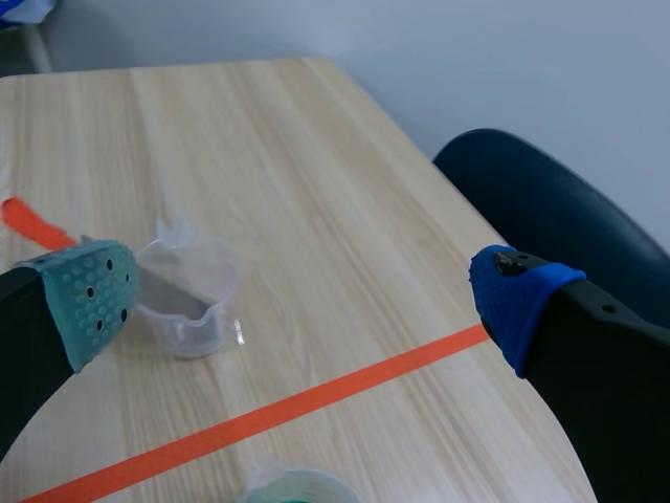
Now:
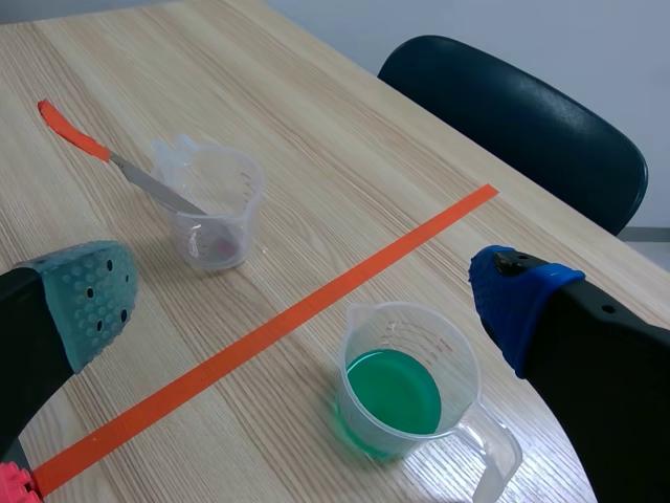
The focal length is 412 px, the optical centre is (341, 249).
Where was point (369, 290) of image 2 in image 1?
[331, 415]
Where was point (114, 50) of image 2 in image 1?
[184, 104]
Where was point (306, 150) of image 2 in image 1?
[325, 235]
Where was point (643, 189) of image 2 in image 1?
out of view
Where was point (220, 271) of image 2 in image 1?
[188, 358]
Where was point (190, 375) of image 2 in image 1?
[114, 469]
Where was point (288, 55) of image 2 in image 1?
[346, 126]
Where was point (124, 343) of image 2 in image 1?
[69, 415]
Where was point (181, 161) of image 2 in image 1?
[172, 244]
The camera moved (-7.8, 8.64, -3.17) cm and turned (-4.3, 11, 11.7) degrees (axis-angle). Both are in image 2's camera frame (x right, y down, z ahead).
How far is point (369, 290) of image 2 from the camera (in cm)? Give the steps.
In image 1: (331, 415)
Lens distortion: small
Corrected for the turn = (331, 415) rotated by (4.3, -11, -11.7) degrees = (283, 389)
Parallax in y = 389 - 290 = 99 px
Pixels from centre = 389 - 249 = 140 px
Depth = (focal length * move down - pixels from centre * move ahead) / parallax = (412 * 8.64 - 140 * (-3.17)) / 99 = (3559.68 - (-443.8)) / 99 = 4003.48 / 99 = 40.4 cm
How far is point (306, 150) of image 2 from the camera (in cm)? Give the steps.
In image 1: (325, 235)
Lens distortion: small
Corrected for the turn = (325, 235) rotated by (4.3, -11, -11.7) degrees = (239, 215)
Parallax in x = 239 - 306 = -67 px
Pixels from centre = 239 - 341 = -102 px
Depth = (focal length * move right - pixels from centre * move ahead) / parallax = (412 * (-7.8) - (-102) * (-3.17)) / (-67) = (-3213.6 - 323.34) / (-67) = -3536.94 / (-67) = 52.8 cm
